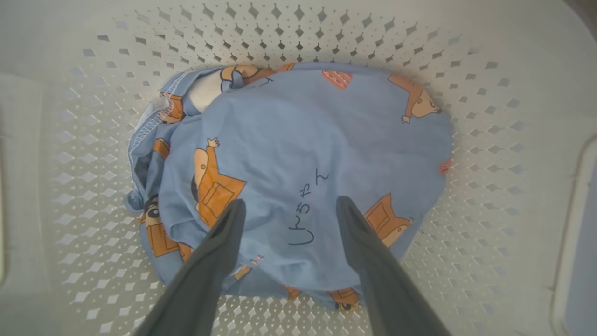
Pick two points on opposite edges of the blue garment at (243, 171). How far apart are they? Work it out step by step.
Actual size ≈ 22.3 cm
Edges: (130, 156), (437, 199)
Size in the image = sqrt((437 - 130)^2 + (199 - 156)^2) = 310 px
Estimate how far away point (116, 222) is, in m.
0.161
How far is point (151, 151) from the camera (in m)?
0.170
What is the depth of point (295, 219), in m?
0.140
